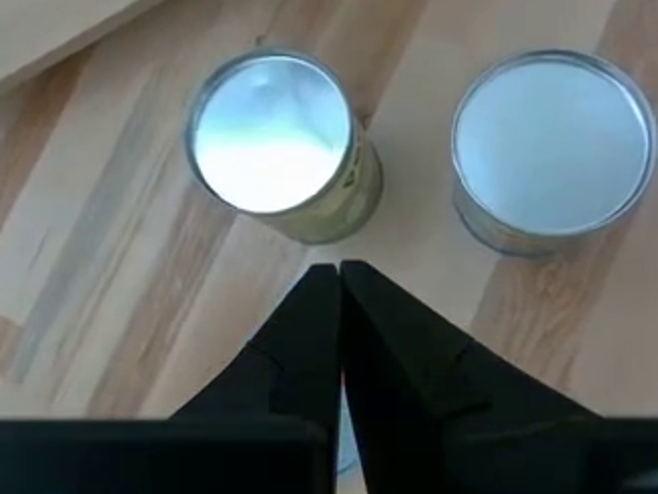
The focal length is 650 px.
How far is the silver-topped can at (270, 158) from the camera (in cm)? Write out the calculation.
Real size ≈ 6.3 cm
Opposite edges: (210, 190), (352, 115)
Size in pixels = √((352 − 210)² + (190 − 115)²) = 161 px
Depth = focal length × real size / size in pixels = 650 × 6.3 / 161 = 25.4 cm
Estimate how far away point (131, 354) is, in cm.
35.3
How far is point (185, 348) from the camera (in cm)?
34.6
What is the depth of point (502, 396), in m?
0.062
